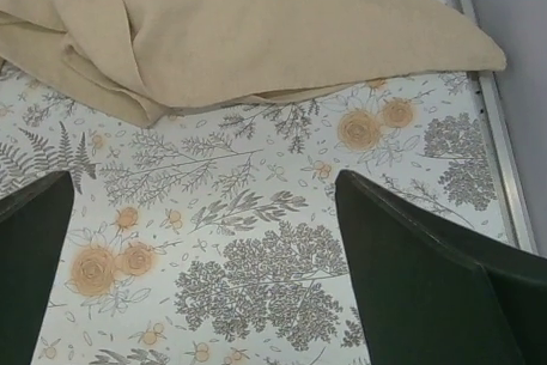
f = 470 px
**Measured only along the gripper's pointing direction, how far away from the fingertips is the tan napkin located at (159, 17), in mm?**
298mm

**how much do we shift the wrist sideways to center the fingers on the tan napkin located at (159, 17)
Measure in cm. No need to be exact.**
5cm to the left

